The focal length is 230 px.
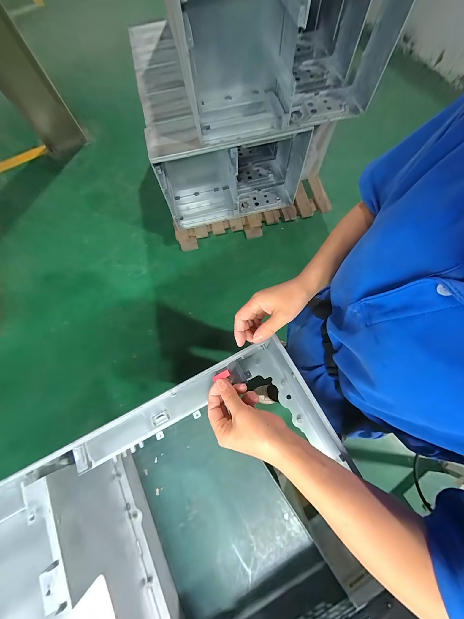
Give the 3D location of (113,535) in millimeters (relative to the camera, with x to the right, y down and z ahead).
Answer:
(-181, 348, 345)

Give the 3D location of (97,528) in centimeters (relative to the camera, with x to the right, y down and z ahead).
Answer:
(-19.5, 31.9, 32.7)

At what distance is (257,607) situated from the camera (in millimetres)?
388

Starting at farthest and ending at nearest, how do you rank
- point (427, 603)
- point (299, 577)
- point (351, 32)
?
point (351, 32) > point (299, 577) > point (427, 603)

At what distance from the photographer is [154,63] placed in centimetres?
119.4

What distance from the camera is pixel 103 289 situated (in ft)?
4.651

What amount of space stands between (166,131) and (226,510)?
1348 mm

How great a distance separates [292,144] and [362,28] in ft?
1.424

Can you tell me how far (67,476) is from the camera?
1.031 feet

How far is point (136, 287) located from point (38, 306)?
0.599 meters

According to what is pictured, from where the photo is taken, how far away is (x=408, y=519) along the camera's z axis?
0.210 meters

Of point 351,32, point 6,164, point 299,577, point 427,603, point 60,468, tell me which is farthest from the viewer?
point 6,164

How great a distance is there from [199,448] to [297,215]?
1363mm

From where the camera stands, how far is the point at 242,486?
449 mm

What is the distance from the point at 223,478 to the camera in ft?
1.485

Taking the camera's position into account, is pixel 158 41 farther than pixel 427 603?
Yes

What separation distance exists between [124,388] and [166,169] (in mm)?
1195

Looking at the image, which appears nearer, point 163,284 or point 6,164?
point 163,284

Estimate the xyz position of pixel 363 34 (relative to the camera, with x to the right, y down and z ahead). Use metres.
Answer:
(0.526, -1.097, 0.905)

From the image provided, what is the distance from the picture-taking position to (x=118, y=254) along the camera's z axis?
4.981ft

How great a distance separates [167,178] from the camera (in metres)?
1.252

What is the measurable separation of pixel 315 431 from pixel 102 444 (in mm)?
334

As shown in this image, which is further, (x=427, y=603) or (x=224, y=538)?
(x=224, y=538)
